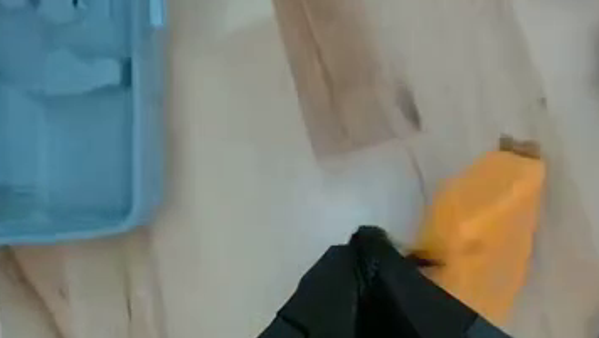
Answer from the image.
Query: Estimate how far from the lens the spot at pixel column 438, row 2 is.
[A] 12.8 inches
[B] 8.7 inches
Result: B
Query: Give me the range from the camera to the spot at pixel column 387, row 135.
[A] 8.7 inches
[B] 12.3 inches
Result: A
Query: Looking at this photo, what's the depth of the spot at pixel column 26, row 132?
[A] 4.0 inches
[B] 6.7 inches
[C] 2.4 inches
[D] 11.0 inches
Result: D
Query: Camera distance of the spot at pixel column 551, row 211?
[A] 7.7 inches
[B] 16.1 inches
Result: A
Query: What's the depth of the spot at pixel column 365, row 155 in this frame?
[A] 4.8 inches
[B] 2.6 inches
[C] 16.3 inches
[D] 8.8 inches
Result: D
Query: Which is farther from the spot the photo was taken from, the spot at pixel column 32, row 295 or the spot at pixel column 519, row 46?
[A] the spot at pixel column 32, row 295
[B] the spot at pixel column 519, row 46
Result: A
